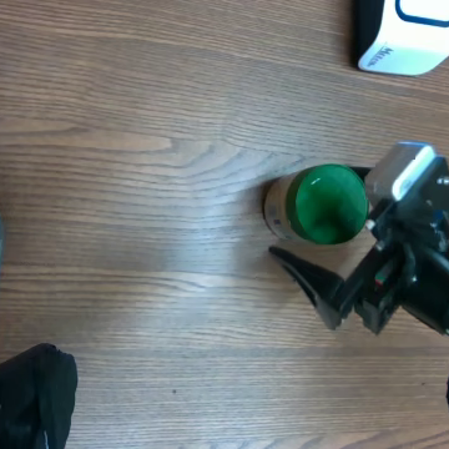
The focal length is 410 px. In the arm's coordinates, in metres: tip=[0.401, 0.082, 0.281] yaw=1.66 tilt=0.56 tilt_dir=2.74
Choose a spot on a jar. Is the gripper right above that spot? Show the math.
Jar: at (321, 205)
Going straight down, the gripper lands at: (165, 269)
Gap right in the image ≈ 0.114 m
Gap up in the image ≈ 0.057 m
Image right, in the arm's axes = (cos(yaw), sin(yaw)) = (cos(1.66), sin(1.66)) = (-0.089, 0.996)
Image up, in the arm's axes = (-sin(yaw), cos(yaw)) = (-0.996, -0.089)
Move = gap right × image right + gap up × image up = 0.114 × (-0.089, 0.996) + 0.057 × (-0.996, -0.089) = (-0.067, 0.108) m
New position = tip + move = (0.401, 0.082) + (-0.067, 0.108) = (0.334, 0.190) m
Distance to move = √((-0.067)² + 0.108²) = 0.127 m
Lined up (within 0.02 m)? 0.127 ≥ 0.02, so no
